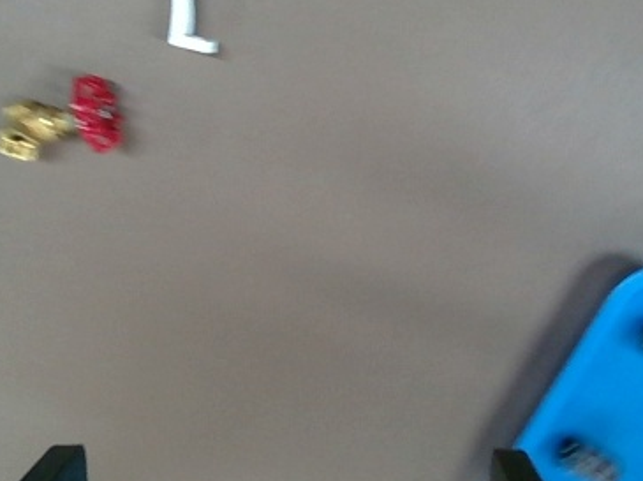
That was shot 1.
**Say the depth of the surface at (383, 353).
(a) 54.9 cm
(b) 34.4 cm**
a

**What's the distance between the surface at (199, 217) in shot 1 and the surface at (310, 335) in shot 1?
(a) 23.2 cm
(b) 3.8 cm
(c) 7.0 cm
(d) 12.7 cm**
d

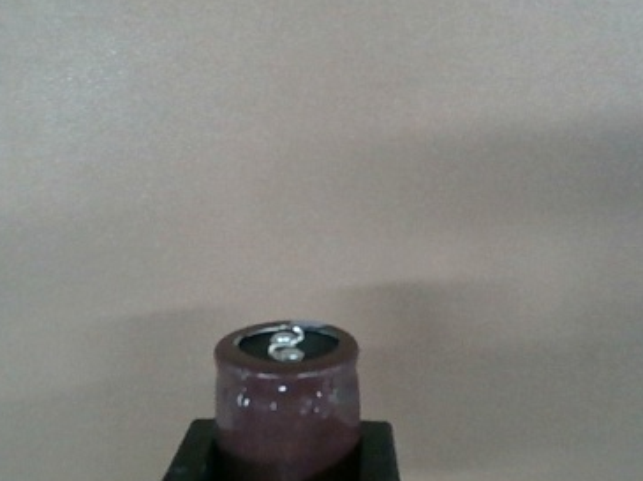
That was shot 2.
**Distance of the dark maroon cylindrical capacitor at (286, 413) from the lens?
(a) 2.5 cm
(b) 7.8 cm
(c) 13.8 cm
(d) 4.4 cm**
c

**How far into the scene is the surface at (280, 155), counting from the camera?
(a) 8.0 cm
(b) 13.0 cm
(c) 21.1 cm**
c

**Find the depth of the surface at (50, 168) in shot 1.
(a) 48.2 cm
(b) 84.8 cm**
a

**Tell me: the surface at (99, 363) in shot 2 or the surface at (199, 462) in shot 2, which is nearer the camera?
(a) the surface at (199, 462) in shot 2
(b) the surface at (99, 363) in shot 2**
a

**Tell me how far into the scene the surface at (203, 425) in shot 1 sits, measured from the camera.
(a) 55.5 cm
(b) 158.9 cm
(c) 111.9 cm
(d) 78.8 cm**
a

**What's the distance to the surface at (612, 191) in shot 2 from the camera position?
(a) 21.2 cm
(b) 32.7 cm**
a

